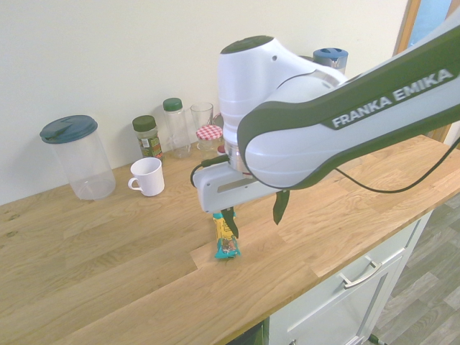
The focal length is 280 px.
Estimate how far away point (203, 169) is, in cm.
43.5
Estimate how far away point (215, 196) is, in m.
0.454
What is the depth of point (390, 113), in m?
0.215
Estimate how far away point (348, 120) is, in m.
0.228
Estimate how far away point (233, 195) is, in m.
0.465
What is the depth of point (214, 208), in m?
0.469
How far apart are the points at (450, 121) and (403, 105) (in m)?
0.035
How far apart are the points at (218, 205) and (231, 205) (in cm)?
2.9
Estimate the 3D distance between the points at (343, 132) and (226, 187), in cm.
24.7
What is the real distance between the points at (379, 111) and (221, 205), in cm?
30.3
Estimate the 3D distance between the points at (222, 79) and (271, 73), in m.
0.061
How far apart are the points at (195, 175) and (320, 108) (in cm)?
24.5
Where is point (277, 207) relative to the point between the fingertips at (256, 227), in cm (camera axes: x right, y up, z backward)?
3.6, 4.4, 3.1
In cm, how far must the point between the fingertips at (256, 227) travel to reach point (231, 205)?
10.3
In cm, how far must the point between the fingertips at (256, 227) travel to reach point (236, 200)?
11.5
